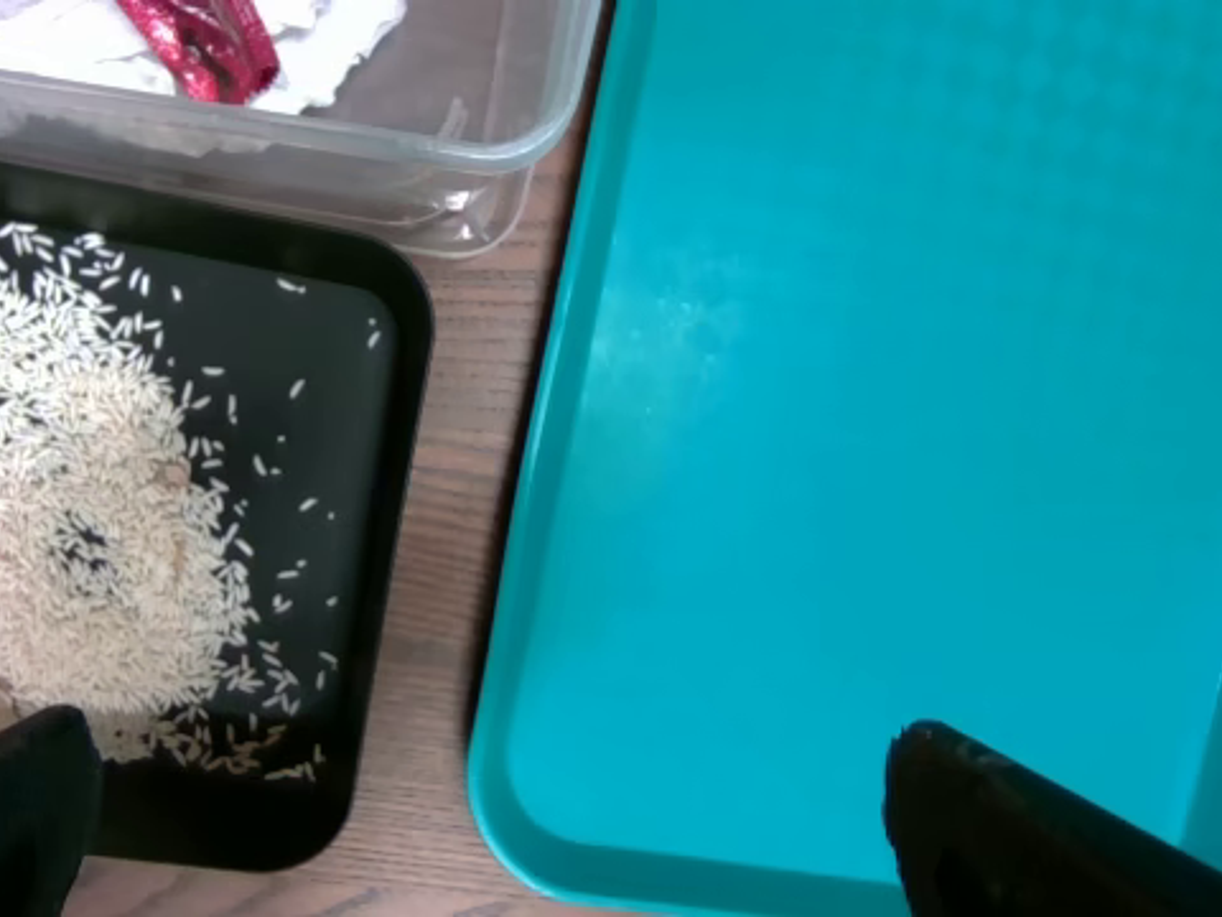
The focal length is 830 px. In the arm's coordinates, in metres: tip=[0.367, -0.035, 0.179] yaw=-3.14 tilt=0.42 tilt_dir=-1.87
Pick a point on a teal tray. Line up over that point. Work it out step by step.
Teal tray: pixel (915, 487)
Going straight down, the gripper lands at: (421, 527)
Gap right in the picture ≈ 0.178 m
Gap up in the picture ≈ 0.013 m
Picture right, in the arm's axes = (cos(yaw), sin(yaw)) = (cos(-3.14), sin(-3.14)) = (-1.000, -0.002)
Picture up, in the arm's axes = (-sin(yaw), cos(yaw)) = (0.002, -1.000)
Move = gap right × picture right + gap up × picture up = 0.178 × (-1.000, -0.002) + 0.013 × (0.002, -1.000) = (-0.178, -0.013) m
New position = tip + move = (0.367, -0.035) + (-0.178, -0.013) = (0.189, -0.048) m
Length of the move = √((-0.178)² + (-0.013)²) = 0.178 m
Lined up before moving (within 0.02 m)? 0.178 ≥ 0.02, so no
